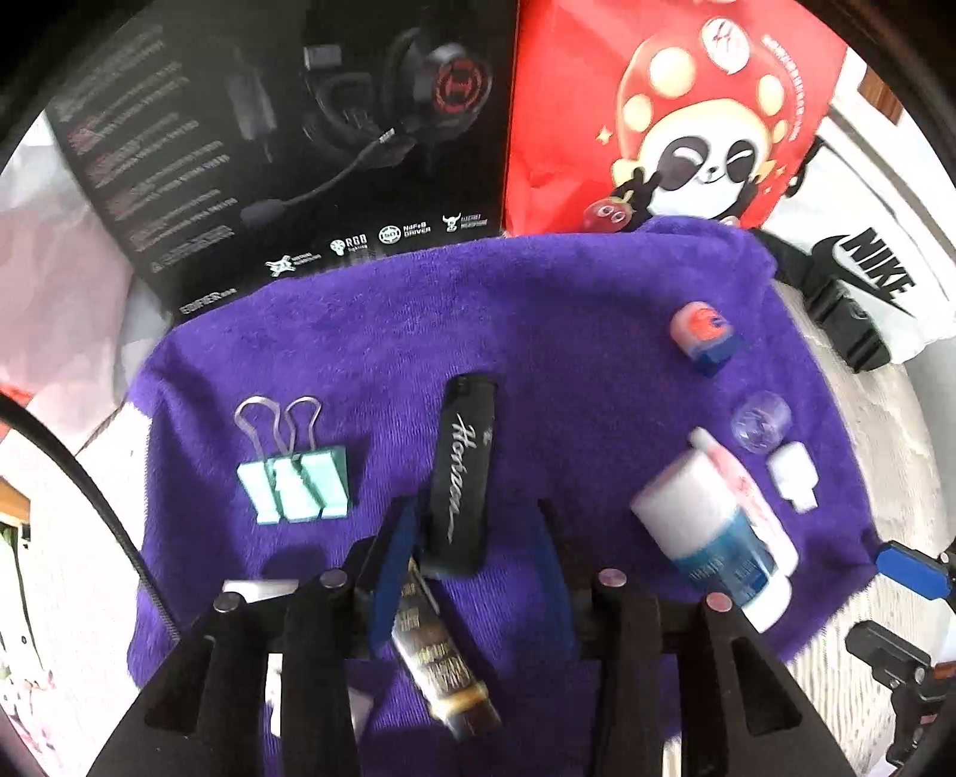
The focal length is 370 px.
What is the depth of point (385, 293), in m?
0.15
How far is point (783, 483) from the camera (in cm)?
12.7
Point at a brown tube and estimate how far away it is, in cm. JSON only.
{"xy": [456, 697], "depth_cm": 10.0}
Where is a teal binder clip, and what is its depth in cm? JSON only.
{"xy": [293, 486], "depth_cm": 12.5}
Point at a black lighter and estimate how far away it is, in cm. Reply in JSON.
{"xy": [456, 524], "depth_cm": 12.4}
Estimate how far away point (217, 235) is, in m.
0.13
